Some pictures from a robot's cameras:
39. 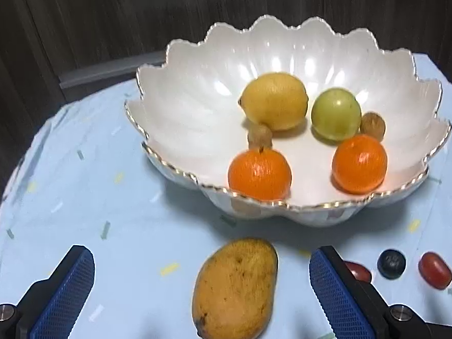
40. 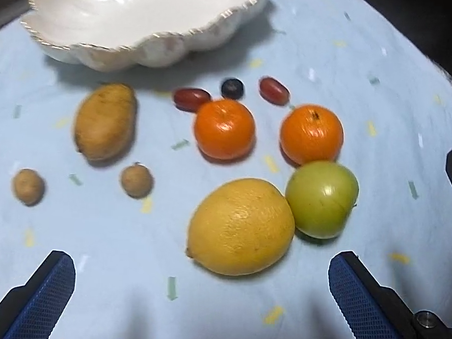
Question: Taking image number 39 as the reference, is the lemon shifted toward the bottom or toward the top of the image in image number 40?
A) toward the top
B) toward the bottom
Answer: B

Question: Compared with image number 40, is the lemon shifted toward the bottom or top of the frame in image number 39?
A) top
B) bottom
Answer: A

